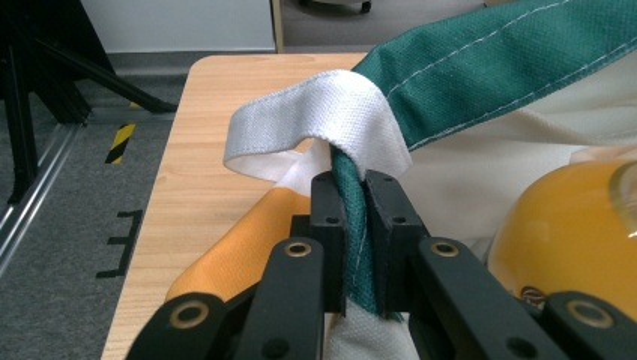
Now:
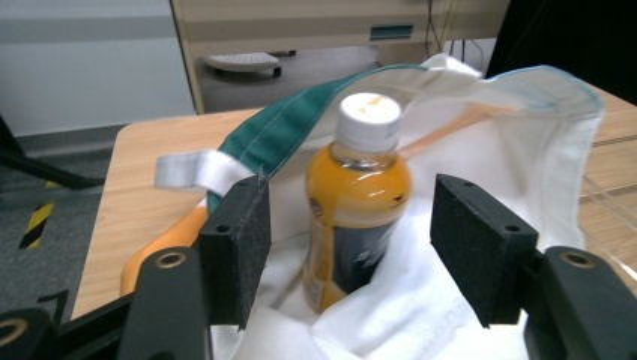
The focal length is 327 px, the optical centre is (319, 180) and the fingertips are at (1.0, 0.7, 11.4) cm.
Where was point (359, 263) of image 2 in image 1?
out of view
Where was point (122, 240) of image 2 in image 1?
[184, 215]
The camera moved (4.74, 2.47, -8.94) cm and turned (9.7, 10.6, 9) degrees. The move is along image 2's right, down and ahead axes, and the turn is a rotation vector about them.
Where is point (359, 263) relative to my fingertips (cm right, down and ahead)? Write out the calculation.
Match in image 1: out of view, so can't triangulate
Depth by eye ≈ 19.8 cm
Right of the camera = (x - centre x) * depth / focal length = (359 - 319) * 19.8 / 327 = 2.4 cm
Down from the camera = (y - centre y) * depth / focal length = (263 - 180) * 19.8 / 327 = 5.0 cm
From the fingertips = (right, down, depth) - fingertips = (2.4, 5.0, 19.8) - (1.0, 0.7, 11.4) = (1.4, 4.3, 8.4) cm
Between the fingers? no
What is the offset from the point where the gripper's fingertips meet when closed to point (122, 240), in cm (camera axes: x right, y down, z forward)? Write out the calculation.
Match in image 1: (184, 215)
Lens distortion: small
With the camera's turn undone = (184, 215) rotated by (-9.7, -10.6, -9) degrees = (112, 309)
Shift in y = 309 - 240 = 69 px
Pixels from centre = 309 - 180 = 129 px
Depth = (focal length * move down - pixels from centre * move ahead) / shift = (327 * 2.47 - 129 * (-8.94)) / 69 = (807.69 - (-1153.26)) / 69 = 1960.95 / 69 = 28.4 cm
Right of the camera = (x - centre x) * depth / focal length = (122 - 319) * 28.4 / 327 = -17.1 cm
Down from the camera = (y - centre y) * depth / focal length = (240 - 180) * 28.4 / 327 = 5.2 cm
From the fingertips = (right, down, depth) - fingertips = (-17.1, 5.2, 28.4) - (1.0, 0.7, 11.4) = (-18.1, 4.5, 17.0) cm
Between the fingers? no
